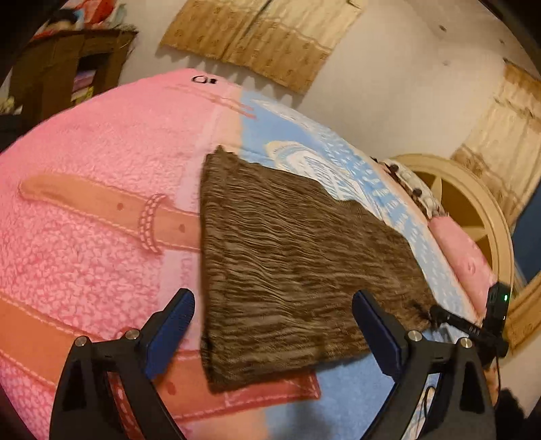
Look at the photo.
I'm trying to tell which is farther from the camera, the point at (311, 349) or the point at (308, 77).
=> The point at (308, 77).
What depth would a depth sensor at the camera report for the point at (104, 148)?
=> Roughly 143 millimetres.
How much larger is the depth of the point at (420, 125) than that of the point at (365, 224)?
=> Roughly 1061 millimetres.
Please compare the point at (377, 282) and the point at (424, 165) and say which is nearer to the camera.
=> The point at (377, 282).
